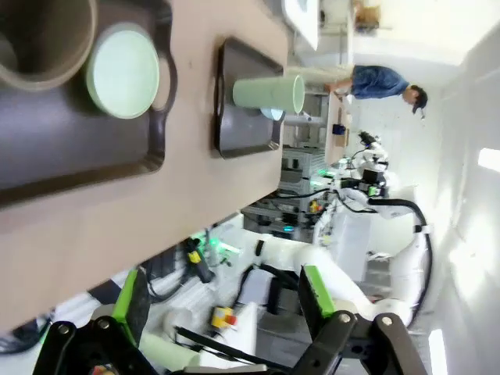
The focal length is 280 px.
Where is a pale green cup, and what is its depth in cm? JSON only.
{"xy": [269, 93], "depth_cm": 60.9}
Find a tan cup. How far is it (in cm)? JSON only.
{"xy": [43, 40], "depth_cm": 18.7}
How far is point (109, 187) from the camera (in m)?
0.40
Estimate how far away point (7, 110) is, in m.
0.23
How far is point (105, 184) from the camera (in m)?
0.39
